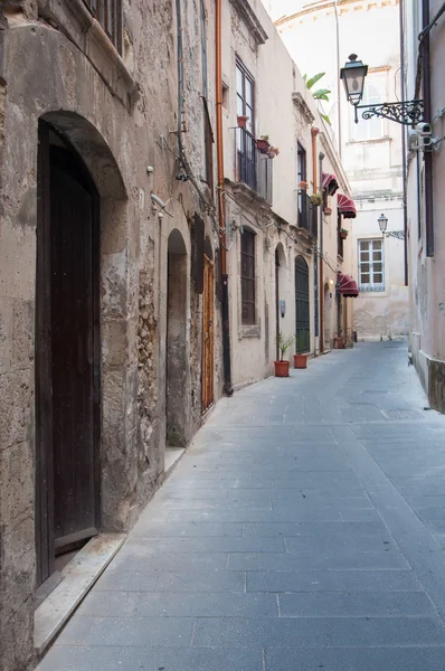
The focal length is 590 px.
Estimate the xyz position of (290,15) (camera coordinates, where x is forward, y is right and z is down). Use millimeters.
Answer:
(29766, 3411, -16151)

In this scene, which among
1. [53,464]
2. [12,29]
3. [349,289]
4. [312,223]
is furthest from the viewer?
[349,289]

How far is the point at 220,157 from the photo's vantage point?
926cm

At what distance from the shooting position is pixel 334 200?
21469 millimetres

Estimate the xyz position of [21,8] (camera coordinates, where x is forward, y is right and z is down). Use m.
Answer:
(2.18, -0.74, -1.21)

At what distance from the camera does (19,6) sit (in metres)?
2.17

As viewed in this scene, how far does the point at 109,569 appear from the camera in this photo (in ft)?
10.4

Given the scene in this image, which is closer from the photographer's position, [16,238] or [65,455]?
[16,238]

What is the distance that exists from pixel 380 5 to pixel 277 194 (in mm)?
19488

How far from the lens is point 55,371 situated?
336 centimetres

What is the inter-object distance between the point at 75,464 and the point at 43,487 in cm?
77

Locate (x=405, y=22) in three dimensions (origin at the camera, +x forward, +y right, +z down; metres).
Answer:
(14.23, 4.41, -7.53)

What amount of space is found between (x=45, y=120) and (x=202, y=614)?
8.02ft

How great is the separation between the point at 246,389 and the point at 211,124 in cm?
440

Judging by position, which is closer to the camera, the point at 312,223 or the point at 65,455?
the point at 65,455

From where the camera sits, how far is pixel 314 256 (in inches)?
700

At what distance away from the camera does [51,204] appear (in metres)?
3.31

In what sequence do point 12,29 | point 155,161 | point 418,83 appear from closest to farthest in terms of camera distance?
point 12,29, point 155,161, point 418,83

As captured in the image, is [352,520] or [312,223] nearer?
[352,520]

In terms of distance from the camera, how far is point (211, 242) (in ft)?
27.8

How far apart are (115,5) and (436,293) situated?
18.6ft

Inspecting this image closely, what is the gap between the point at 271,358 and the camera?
495 inches

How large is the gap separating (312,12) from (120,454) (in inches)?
1200
